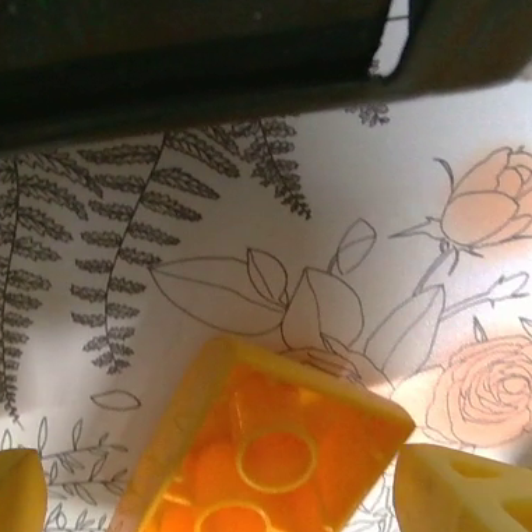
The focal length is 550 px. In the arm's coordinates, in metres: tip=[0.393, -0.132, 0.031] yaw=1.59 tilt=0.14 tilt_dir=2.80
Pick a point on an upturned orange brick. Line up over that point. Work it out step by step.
Upturned orange brick: pixel (247, 496)
Spot straight below the gripper: (220, 470)
Offset right in the image: about 0.004 m
Offset up in the image: about 0.000 m
Image right, in the arm's axes = (cos(yaw), sin(yaw)) = (cos(1.59), sin(1.59)) = (-0.019, 1.000)
Image up, in the arm's axes = (-sin(yaw), cos(yaw)) = (-1.000, -0.019)
Move = offset right * image right + offset up * image up = 0.004 * (-0.019, 1.000) + 0.000 * (-1.000, -0.019) = (0.000, 0.004) m
Target = tip + move = (0.393, -0.132) + (0.000, 0.004) = (0.393, -0.128) m
Distance to move = sqrt(0.000^2 + 0.004^2) = 0.004 m
Lined up already (within 0.02 m)? 0.004 < 0.02, so yes
